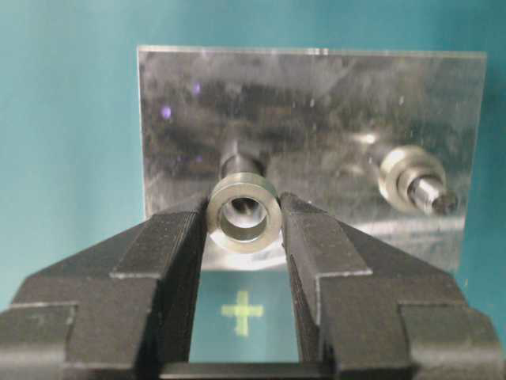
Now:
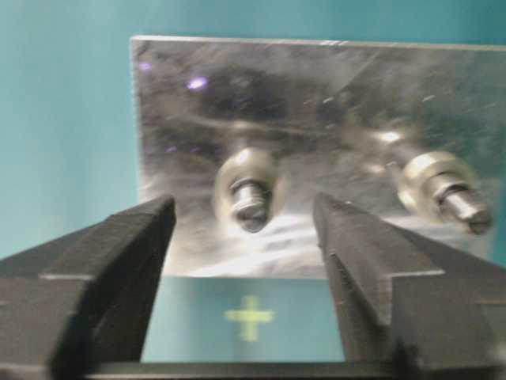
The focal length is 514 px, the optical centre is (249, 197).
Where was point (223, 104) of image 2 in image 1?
[218, 108]
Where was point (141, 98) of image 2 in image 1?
[145, 104]
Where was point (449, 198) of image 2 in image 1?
[420, 186]
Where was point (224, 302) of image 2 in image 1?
[221, 295]
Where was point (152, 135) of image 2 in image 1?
[156, 137]
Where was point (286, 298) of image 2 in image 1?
[279, 290]
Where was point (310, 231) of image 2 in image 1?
hidden
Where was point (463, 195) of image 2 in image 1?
[432, 183]
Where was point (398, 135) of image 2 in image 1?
[377, 136]
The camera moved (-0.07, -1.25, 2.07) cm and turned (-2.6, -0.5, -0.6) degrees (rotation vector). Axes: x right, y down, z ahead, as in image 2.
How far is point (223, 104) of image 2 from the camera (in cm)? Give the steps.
Same point in image 1: (218, 108)
Lens distortion: small
Corrected for the turn = (218, 108) rotated by (2.6, 0.5, 0.6) degrees = (223, 84)
Disparity in y = 84 - 104 = -20 px
Pixels from centre = 84 - 197 = -113 px
Depth = (focal length · move down - pixels from centre · move ahead) / disparity = (514 · (-1.25) - (-113) · 2.07) / (-20) = (-642.5 - (-233.91)) / (-20) = -408.59 / (-20) = 20.4 cm
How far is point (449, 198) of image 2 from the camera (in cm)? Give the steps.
Same point in image 1: (420, 186)
Lens distortion: small
Corrected for the turn = (420, 186) rotated by (2.6, 0.5, 0.6) degrees = (426, 164)
Disparity in y = 164 - 198 = -34 px
Pixels from centre = 164 - 197 = -33 px
Depth = (focal length · move down - pixels from centre · move ahead) / disparity = (514 · (-1.25) - (-33) · 2.07) / (-34) = (-642.5 - (-68.31)) / (-34) = -574.19 / (-34) = 16.9 cm
